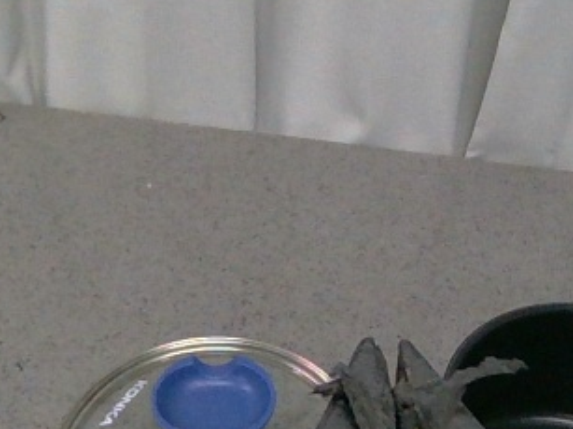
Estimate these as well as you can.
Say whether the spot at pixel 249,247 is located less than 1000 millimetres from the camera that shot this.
yes
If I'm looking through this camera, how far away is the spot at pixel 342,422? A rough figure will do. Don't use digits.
eighty millimetres
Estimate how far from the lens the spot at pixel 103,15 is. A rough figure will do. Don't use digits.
six hundred sixty-three millimetres
